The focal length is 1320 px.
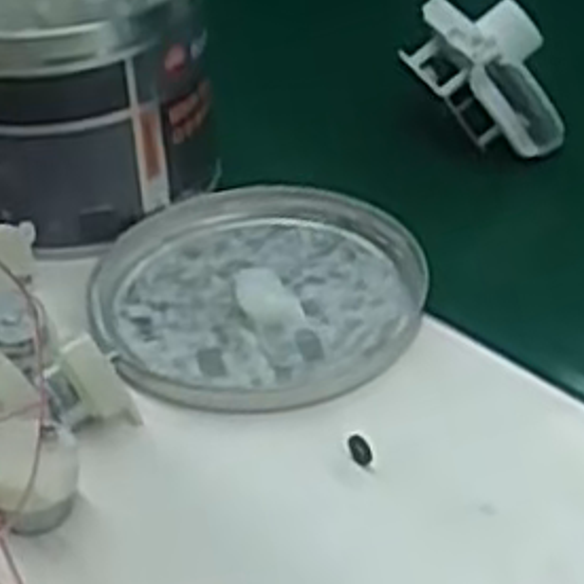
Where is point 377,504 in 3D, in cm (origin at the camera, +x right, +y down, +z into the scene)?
(2.8, 6.9, 43.0)

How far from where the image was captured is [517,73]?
0.575 meters

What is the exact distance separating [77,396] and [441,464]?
0.413ft

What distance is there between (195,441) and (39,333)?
0.067 metres

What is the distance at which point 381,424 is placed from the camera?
45.4 cm

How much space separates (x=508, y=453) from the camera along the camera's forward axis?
0.443m

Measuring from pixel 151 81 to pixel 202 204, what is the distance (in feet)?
0.203

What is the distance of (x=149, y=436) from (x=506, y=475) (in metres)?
0.124

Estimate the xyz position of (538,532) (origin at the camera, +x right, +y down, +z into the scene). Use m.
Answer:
(0.078, 0.076, 0.417)

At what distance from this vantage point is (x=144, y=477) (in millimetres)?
446

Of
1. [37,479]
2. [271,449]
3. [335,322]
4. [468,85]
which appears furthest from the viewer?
[468,85]

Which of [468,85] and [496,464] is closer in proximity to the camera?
[496,464]

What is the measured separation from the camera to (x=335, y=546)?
0.408 meters

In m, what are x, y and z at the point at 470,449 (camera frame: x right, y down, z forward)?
(0.060, 0.053, 0.446)

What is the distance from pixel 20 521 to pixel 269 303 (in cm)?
14.1

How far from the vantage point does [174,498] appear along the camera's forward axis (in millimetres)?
438

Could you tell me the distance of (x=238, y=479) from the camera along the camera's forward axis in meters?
0.440

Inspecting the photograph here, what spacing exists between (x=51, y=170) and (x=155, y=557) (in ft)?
0.591

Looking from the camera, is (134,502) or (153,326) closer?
(134,502)

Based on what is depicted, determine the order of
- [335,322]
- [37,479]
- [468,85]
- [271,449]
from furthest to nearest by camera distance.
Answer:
[468,85], [335,322], [271,449], [37,479]

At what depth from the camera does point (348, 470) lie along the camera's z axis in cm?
43.7

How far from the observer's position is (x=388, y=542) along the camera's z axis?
0.414 meters

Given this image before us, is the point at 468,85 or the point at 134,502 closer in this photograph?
the point at 134,502
